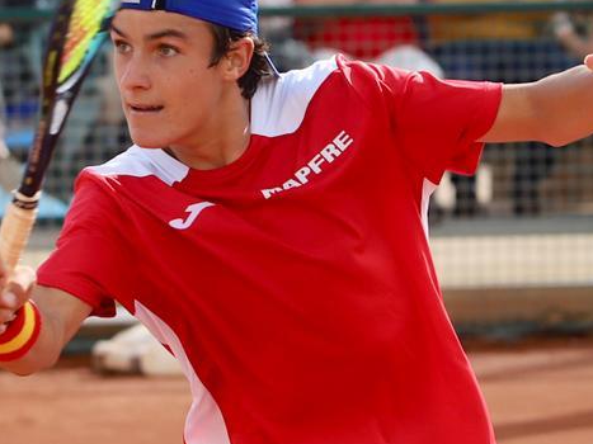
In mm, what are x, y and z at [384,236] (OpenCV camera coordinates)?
(171, 29, 3746)

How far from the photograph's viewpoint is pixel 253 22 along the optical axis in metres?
3.80

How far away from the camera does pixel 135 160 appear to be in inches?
151

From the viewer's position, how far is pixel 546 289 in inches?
440

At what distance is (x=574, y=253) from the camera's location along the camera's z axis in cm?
1132

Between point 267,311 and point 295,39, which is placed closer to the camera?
point 267,311

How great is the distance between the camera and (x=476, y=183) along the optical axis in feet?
35.1

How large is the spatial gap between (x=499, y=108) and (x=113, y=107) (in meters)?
6.66

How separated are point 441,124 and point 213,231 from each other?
517mm

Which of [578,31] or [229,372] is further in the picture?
[578,31]

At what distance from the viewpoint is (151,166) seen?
3786 mm

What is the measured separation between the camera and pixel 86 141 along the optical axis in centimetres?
1027

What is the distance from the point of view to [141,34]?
3668 millimetres

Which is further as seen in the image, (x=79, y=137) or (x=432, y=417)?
(x=79, y=137)

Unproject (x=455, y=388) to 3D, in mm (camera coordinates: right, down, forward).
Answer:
(307, 324, 3716)

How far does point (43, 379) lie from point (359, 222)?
6623 millimetres

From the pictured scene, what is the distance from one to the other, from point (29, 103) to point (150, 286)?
22.3 ft

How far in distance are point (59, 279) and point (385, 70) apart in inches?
32.6

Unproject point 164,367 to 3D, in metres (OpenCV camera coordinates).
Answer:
(-0.71, 0.78, 10.16)

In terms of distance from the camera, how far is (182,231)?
3.67 metres

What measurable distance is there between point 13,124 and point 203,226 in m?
6.82
